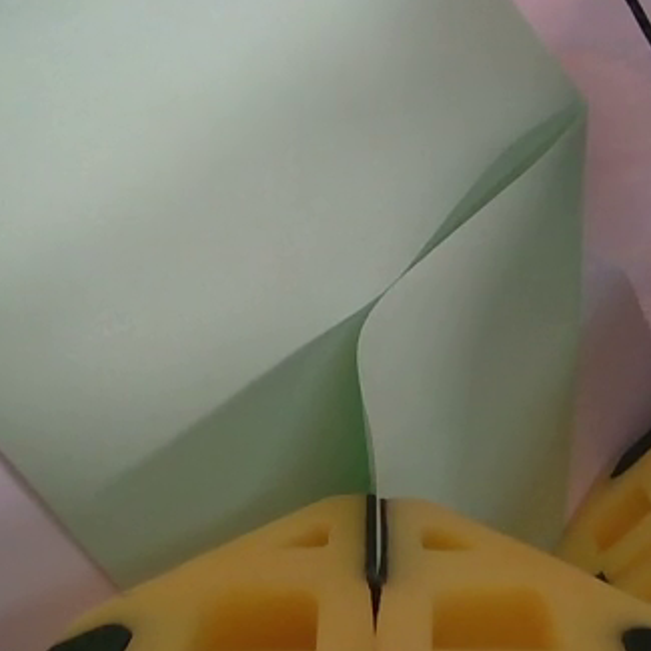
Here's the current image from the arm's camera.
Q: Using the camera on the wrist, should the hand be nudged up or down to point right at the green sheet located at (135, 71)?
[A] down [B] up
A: B
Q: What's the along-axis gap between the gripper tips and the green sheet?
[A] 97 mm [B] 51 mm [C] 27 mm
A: C
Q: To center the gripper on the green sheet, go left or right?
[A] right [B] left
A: B
